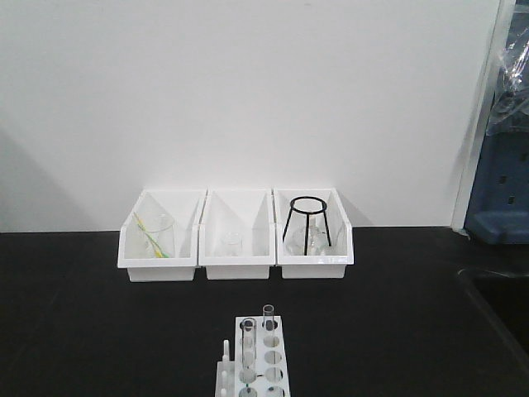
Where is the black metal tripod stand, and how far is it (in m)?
(322, 210), 0.996 m
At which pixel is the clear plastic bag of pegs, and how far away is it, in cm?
(509, 113), 84.0 cm
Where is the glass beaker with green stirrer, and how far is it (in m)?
(159, 231), 1.003 m
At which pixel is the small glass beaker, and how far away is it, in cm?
(231, 242), 96.6 cm
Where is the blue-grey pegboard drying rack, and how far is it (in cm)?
(498, 211), 100.8 cm
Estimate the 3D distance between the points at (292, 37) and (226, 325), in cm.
59.8
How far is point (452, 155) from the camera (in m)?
0.987
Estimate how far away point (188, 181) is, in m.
0.988
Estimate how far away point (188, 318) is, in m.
0.755
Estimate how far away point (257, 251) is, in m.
0.949
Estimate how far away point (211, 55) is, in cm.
87.1
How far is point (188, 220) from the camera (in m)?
1.013
